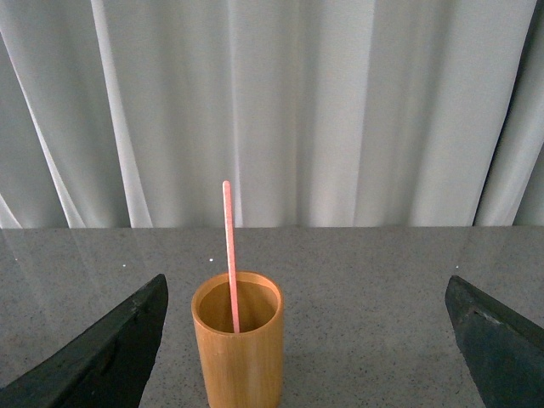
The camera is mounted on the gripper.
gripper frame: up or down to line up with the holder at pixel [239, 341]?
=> The gripper should go down.
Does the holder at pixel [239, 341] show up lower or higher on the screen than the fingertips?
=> The holder at pixel [239, 341] is lower in the picture.
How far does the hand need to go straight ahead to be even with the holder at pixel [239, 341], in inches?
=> Around 4.1 in to go.
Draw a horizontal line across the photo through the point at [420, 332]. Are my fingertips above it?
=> Yes.
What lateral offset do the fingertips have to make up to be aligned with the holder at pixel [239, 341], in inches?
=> 1.4 in left.
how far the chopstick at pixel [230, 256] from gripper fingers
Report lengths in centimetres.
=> 23.2 cm in a straight line.
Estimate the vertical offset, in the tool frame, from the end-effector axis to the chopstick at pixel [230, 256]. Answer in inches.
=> Move 5.2 in down.
